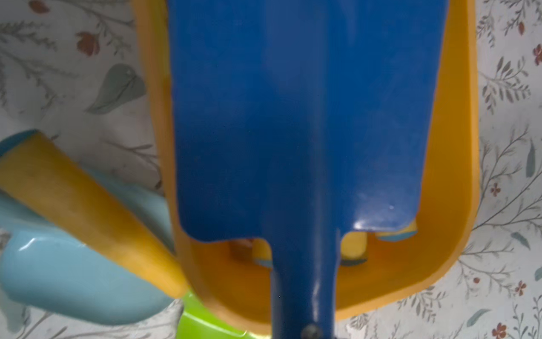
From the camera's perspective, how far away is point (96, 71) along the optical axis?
0.552ft

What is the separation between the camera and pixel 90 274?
0.164 metres

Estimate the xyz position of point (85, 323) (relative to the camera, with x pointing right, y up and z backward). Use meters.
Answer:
(-0.104, -0.082, -0.167)

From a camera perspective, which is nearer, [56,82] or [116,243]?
[116,243]

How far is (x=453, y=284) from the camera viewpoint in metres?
0.229

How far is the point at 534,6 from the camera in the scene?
244mm

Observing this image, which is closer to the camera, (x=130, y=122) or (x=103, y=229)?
(x=103, y=229)

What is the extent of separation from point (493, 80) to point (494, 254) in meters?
0.146

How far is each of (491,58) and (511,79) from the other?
0.097 ft

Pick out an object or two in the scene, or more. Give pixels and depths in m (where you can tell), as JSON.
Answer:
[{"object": "storage box", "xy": [457, 159], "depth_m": 0.158}, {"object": "blue shovel", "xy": [302, 92]}]

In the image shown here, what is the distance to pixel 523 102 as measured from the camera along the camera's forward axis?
9.64 inches

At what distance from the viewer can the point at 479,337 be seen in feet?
0.783

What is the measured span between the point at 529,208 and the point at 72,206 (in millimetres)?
357

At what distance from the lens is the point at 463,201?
0.155m

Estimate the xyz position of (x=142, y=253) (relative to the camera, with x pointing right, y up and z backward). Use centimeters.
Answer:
(-6.4, -4.0, -15.0)

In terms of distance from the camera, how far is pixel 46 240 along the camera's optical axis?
15.9cm

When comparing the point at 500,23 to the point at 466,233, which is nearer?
the point at 466,233

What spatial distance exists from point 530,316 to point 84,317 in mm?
381
